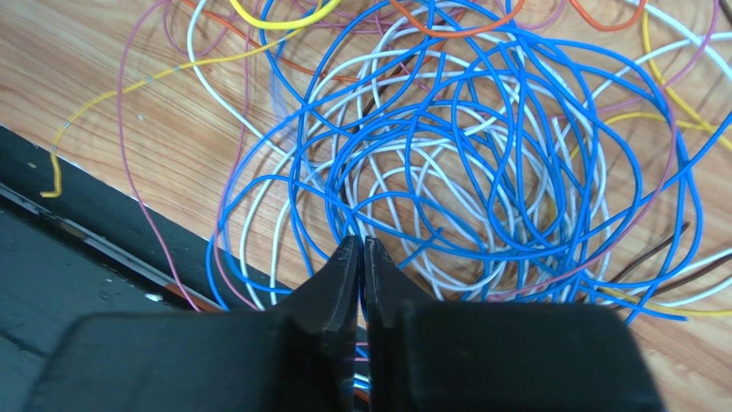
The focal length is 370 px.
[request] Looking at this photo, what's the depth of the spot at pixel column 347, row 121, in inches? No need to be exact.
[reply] approximately 6 in
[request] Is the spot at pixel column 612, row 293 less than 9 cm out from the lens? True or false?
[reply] false
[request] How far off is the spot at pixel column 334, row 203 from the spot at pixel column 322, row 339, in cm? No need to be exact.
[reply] approximately 12 cm
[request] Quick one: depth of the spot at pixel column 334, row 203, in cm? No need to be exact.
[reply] approximately 16 cm
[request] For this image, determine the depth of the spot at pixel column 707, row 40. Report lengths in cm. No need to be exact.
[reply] approximately 14 cm
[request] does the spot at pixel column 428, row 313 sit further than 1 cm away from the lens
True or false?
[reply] true
